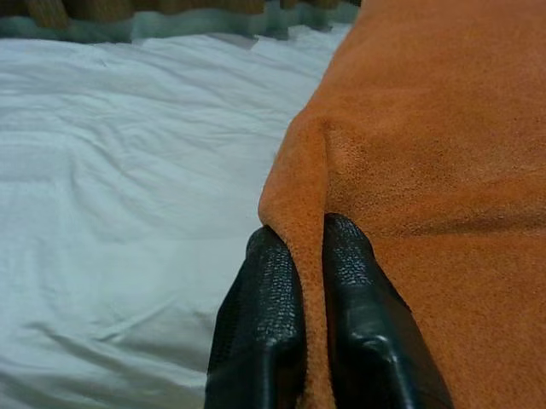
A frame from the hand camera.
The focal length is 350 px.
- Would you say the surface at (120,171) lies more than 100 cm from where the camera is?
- No
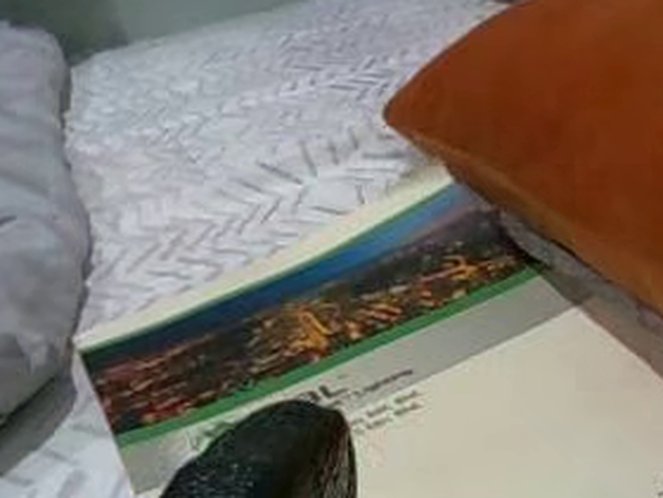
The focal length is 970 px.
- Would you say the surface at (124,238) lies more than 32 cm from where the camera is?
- Yes
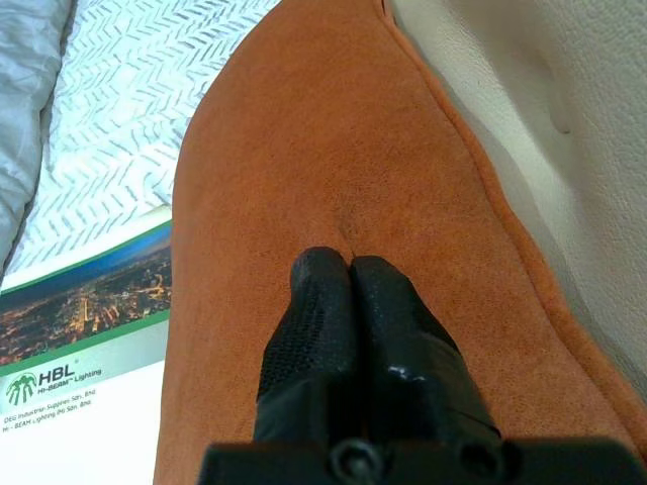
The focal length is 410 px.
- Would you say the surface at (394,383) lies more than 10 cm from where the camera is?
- No
